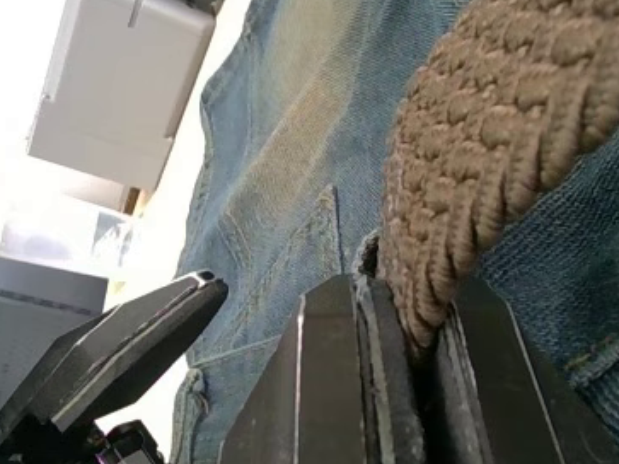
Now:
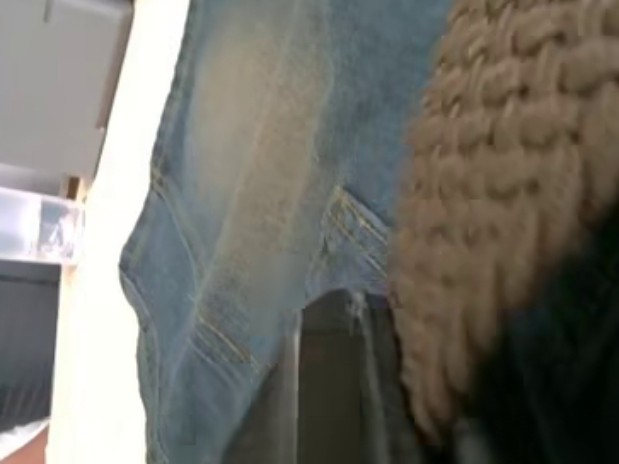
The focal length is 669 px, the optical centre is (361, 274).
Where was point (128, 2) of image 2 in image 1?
[211, 16]
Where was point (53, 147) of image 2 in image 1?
[120, 154]
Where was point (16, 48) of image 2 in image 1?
[98, 50]
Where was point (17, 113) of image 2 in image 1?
[90, 116]
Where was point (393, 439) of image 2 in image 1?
on the gripper
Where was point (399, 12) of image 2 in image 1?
out of view
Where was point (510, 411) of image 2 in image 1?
on the gripper
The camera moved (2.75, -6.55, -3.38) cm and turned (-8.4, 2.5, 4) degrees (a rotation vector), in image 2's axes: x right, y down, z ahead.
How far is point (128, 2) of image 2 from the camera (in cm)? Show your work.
In image 1: (211, 16)
Lens distortion: small
Corrected for the turn = (211, 16) rotated by (8.4, -2.5, -4) degrees = (145, -95)
Shift in y = -95 - 2 = -97 px
Pixels from centre = -95 - 274 = -369 px
Depth = (focal length * move down - pixels from centre * move ahead) / shift = (669 * (-6.55) - (-369) * (-3.38)) / (-97) = (-4381.95 - 1247.22) / (-97) = -5629.17 / (-97) = 58.0 cm
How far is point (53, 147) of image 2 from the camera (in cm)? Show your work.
In image 1: (120, 154)
Lens distortion: small
Corrected for the turn = (120, 154) rotated by (8.4, -2.5, -4) degrees = (65, 66)
Shift in y = 66 - 147 = -81 px
Pixels from centre = 66 - 274 = -208 px
Depth = (focal length * move down - pixels from centre * move ahead) / shift = (669 * (-6.55) - (-208) * (-3.38)) / (-81) = (-4381.95 - 703.04) / (-81) = -5084.99 / (-81) = 62.8 cm
